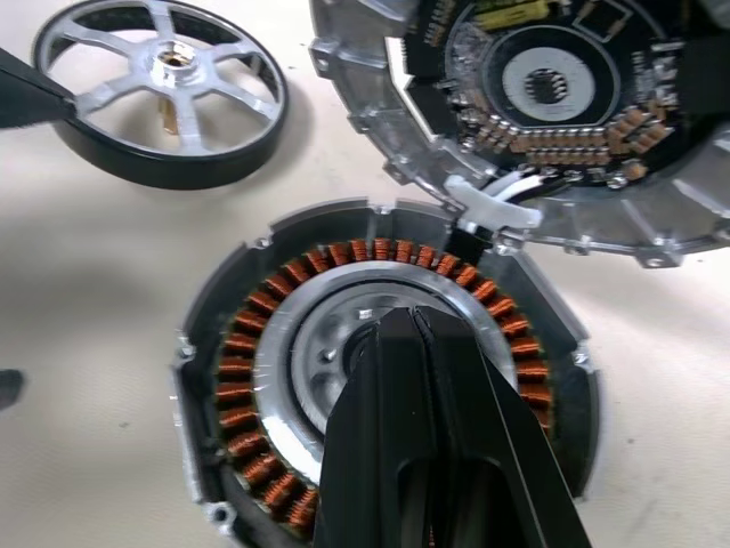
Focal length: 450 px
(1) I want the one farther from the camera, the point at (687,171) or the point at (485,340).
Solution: The point at (485,340)
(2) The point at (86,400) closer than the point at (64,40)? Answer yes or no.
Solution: Yes
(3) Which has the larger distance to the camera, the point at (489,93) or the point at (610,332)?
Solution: The point at (610,332)
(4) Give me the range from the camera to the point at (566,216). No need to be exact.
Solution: 102 mm
